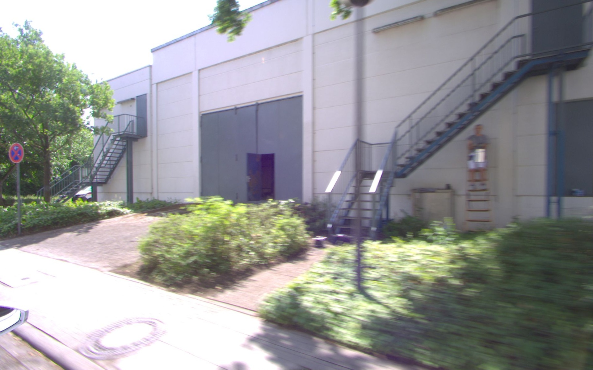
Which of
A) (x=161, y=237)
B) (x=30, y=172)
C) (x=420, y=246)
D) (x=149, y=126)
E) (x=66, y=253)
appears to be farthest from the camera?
(x=30, y=172)

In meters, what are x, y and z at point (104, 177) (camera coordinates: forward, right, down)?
(19.25, -12.19, -0.80)

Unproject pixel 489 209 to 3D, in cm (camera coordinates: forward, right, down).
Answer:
(839, 534, 50)

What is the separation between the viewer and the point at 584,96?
283 inches

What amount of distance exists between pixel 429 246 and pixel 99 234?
8.71 metres

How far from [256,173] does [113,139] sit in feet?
31.0

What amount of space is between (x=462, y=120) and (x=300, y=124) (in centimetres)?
578

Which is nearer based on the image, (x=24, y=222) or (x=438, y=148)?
(x=438, y=148)

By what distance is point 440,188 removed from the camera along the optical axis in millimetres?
9041

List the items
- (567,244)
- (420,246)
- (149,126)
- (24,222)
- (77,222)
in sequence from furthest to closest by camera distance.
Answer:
(149,126), (77,222), (24,222), (420,246), (567,244)

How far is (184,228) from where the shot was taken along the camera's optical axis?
509cm

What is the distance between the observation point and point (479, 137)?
8169 mm

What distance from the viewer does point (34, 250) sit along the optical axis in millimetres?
7267

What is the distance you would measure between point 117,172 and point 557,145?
20591 millimetres

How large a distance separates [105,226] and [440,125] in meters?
10.8

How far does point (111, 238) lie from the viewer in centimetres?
805

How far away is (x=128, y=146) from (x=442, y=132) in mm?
15381

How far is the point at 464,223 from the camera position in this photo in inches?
344

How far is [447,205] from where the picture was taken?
342 inches

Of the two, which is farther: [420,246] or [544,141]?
[544,141]

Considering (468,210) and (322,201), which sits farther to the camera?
(322,201)

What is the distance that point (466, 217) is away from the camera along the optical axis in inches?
343

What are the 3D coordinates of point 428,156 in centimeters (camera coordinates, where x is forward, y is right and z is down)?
(882, 384, -96)
